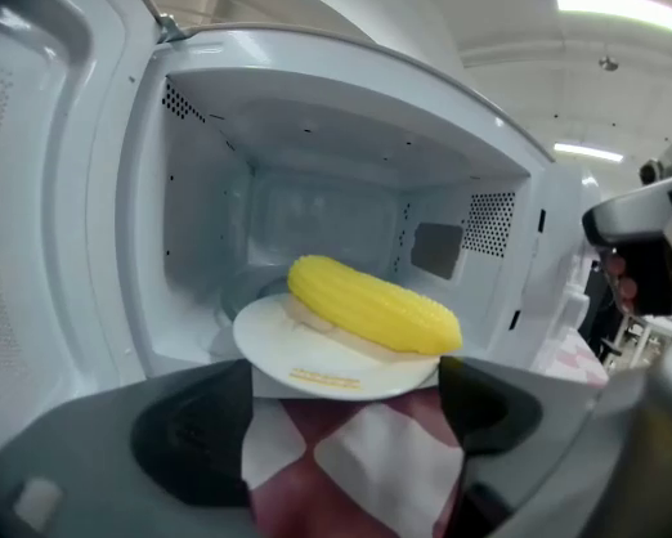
point [388, 264] or point [182, 288] in front = point [182, 288]
point [413, 137] or point [178, 345] in front = point [178, 345]
point [267, 197] or point [491, 233] in front = point [491, 233]
point [415, 274] depth (metres) = 0.302
point [413, 137] distance from point [182, 288] (metres) = 0.230
